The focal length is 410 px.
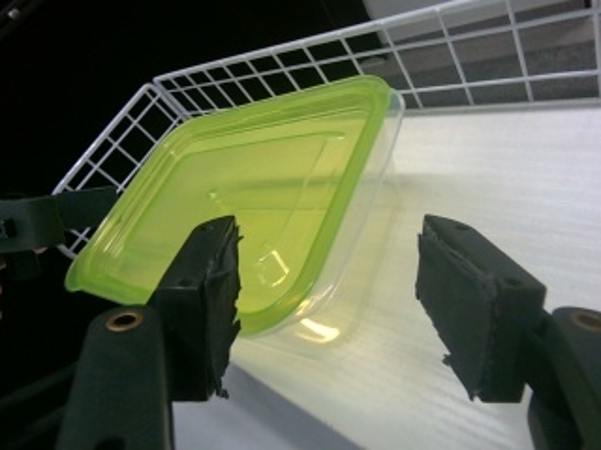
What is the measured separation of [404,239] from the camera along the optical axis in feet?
1.334

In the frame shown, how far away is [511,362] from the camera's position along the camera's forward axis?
0.072 m

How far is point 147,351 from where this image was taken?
6.3 centimetres

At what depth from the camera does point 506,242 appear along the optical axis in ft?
1.138

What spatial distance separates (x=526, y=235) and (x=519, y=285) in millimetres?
311

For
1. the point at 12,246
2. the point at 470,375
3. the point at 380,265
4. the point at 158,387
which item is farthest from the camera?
the point at 380,265

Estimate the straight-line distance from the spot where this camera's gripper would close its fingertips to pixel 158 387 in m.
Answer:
0.064

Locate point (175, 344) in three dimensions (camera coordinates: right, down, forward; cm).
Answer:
(-2.3, 2.2, 7.6)

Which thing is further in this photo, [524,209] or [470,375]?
[524,209]

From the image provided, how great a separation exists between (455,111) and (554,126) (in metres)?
0.108

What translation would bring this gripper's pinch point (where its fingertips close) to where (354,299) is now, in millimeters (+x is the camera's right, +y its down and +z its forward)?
(45, 66, 288)

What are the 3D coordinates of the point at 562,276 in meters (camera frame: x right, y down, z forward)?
(0.196, 0.039, 0.306)

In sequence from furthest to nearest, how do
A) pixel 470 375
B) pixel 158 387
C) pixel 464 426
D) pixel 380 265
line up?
1. pixel 380 265
2. pixel 464 426
3. pixel 470 375
4. pixel 158 387

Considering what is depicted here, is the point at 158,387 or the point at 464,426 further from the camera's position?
the point at 464,426

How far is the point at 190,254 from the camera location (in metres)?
0.087

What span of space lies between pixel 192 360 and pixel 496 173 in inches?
15.05

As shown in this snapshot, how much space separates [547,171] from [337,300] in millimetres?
225

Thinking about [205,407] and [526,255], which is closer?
[526,255]

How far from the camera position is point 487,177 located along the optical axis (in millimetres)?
393

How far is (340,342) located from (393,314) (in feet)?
0.185

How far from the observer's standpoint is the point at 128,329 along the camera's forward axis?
2.70 inches

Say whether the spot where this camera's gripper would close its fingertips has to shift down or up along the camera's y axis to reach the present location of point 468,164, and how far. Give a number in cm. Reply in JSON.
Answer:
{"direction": "up", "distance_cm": 6.8}

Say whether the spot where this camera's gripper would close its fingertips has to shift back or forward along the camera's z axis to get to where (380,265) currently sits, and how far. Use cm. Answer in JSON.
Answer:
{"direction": "forward", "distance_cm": 29.3}

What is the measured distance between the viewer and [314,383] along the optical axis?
1.231ft

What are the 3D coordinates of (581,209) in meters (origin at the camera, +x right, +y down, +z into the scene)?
(0.224, -0.013, 0.327)

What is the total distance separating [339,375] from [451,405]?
100 mm

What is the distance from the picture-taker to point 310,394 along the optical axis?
37.2 centimetres
